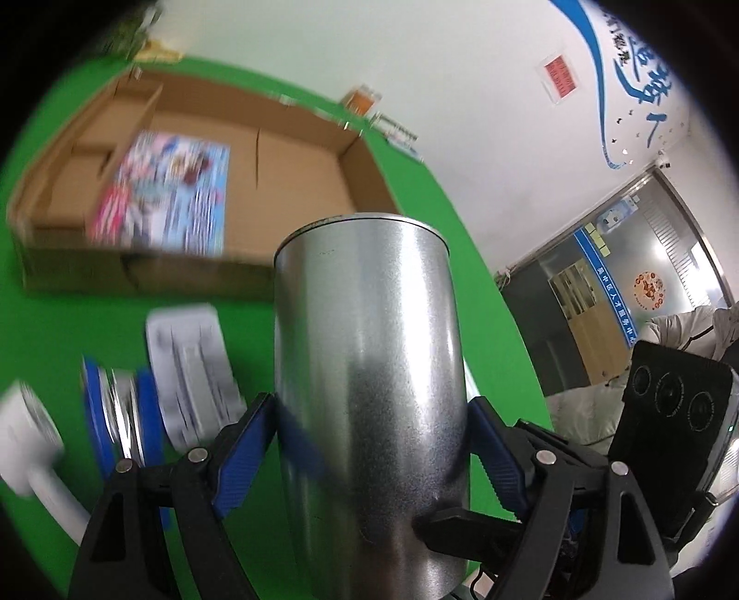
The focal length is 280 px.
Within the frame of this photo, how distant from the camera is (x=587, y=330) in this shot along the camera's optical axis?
180.6cm

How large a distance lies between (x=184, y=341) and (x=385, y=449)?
0.19 metres

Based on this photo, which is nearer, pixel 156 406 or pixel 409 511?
pixel 409 511

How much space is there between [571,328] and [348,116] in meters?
2.23

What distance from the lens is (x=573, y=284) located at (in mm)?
1918

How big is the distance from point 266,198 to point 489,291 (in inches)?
21.91

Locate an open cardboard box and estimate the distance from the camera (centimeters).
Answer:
[286,170], 37.8 centimeters

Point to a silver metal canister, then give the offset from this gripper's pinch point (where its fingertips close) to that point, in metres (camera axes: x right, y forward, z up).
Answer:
[370,369], offset (0.000, -0.035, 0.017)

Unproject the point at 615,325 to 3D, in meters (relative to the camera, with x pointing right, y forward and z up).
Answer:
(1.896, 1.601, -0.053)

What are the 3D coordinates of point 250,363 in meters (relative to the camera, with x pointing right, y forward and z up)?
(-0.106, 0.231, -0.040)

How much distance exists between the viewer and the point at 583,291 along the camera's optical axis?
1.84m

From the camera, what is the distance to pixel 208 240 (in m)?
0.21

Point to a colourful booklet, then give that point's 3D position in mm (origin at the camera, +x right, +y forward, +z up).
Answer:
[171, 193], at (-189, 200, 119)

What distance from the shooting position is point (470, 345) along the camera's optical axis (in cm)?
47.8

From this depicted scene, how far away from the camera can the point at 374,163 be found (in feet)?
1.36

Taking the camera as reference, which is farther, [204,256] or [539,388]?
[539,388]

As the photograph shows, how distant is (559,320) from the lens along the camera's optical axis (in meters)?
2.02

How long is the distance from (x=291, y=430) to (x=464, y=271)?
593mm

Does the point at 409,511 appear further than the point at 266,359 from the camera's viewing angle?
No

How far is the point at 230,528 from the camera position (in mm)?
152
